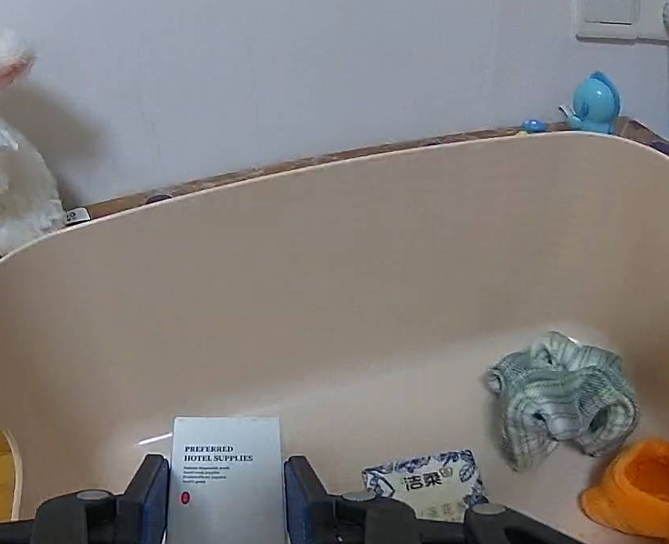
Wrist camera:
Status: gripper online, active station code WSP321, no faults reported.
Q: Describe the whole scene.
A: A large beige tub or bin fills most of the view, holding a crumpled striped cloth, a patterned packet and an orange item. Two dark gripper fingers at the bottom are on either side of a white box with printed text. Behind the bin is a plain pale wall with a switch plate, and a small blue figure is near the rim.
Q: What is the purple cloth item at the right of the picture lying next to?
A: The cloth item at the right is orange, not purple, and it lies next to a crumpled striped cloth.
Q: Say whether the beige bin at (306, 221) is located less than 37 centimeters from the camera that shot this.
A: yes
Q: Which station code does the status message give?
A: WSP321
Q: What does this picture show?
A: A gripper's dark fingers are around a white box in a beige bin that also holds a cloth, a small packet and an orange item.
